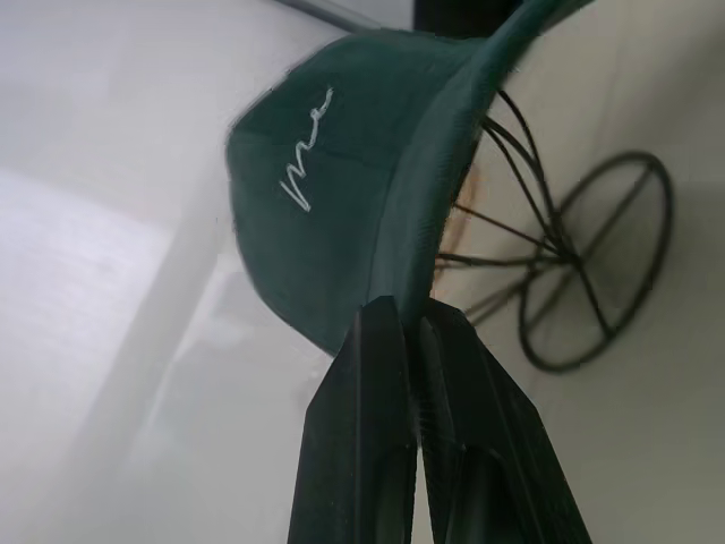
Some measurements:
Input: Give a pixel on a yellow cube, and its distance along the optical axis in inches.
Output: I don't see any yellow cube in this image.
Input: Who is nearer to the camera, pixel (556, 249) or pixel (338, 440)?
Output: Pixel (338, 440)
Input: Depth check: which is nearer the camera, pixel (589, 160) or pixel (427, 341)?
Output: Pixel (427, 341)
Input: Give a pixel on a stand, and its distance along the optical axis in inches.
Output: (565, 272), 10.5 inches
